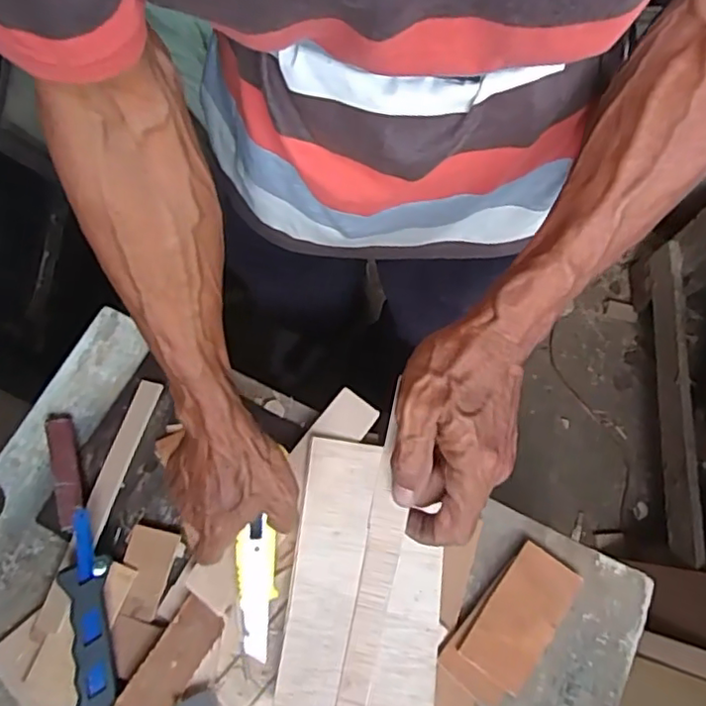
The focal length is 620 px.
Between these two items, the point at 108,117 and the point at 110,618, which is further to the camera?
the point at 110,618

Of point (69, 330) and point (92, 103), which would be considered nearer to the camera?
point (92, 103)

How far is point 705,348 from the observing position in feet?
4.141

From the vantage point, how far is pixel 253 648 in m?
0.509

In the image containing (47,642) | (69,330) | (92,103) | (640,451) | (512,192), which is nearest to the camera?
(92,103)

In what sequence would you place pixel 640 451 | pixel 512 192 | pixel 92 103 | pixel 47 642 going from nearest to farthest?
pixel 92 103, pixel 512 192, pixel 47 642, pixel 640 451

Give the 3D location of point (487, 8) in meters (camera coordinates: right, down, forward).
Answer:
(0.055, -0.141, 0.245)

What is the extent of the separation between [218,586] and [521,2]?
0.462 meters

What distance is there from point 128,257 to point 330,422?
0.275m

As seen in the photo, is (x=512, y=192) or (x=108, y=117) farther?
(x=512, y=192)

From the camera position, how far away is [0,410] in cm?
115.0

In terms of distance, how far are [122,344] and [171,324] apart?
0.250 m

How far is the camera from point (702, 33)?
0.290 meters

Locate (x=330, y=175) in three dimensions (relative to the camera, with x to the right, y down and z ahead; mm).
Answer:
(-15, -120, 411)

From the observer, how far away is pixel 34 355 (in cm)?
92.3

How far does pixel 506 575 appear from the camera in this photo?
542mm

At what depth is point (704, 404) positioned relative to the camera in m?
1.189

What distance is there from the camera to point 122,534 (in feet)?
1.787

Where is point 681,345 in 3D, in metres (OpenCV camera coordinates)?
(0.576, -0.014, 1.074)

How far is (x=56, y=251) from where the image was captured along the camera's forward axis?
94.4 cm

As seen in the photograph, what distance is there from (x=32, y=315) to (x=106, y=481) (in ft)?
1.542

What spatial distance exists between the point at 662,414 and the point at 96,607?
3.101 feet

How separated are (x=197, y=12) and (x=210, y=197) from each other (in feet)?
0.411
